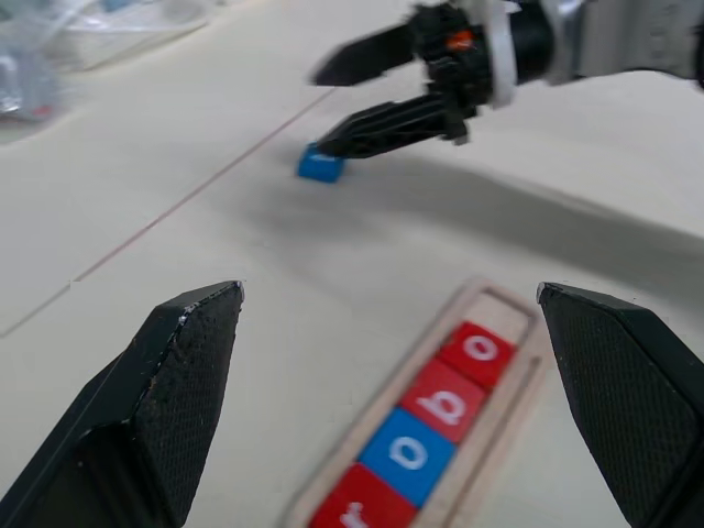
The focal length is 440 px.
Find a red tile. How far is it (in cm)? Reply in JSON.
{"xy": [441, 398], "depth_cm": 20.2}
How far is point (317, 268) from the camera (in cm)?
25.5
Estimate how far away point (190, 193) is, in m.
0.28
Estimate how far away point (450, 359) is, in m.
0.22
